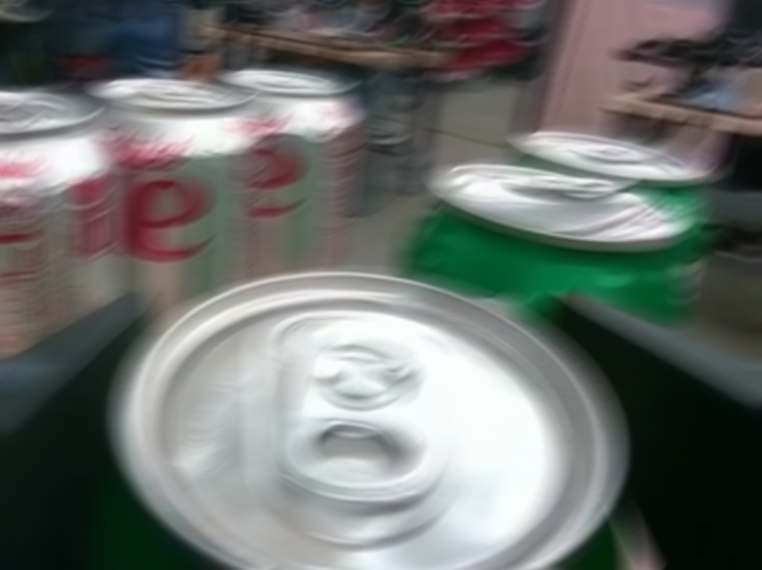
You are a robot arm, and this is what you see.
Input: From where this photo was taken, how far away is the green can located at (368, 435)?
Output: 78 millimeters
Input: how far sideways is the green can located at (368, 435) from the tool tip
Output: left by 3 millimeters
